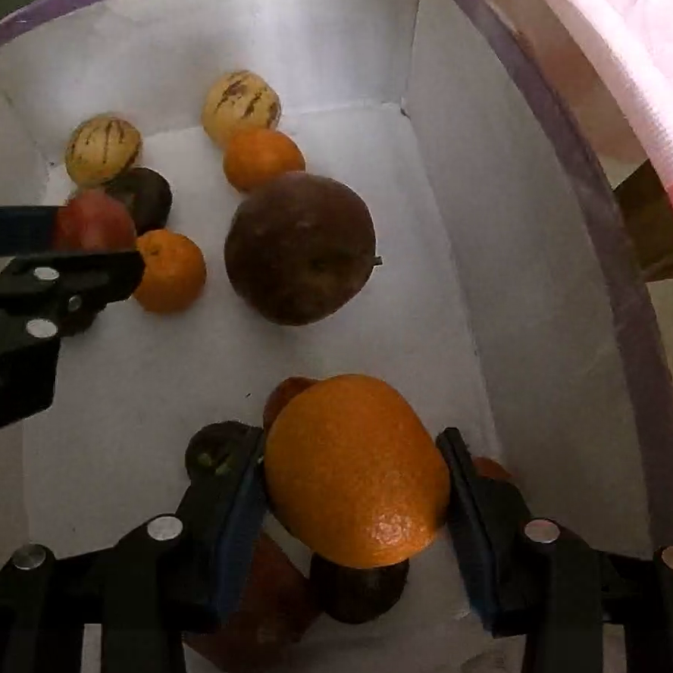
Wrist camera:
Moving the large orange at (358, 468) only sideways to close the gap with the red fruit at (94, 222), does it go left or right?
left
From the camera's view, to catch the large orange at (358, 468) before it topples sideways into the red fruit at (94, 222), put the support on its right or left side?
left
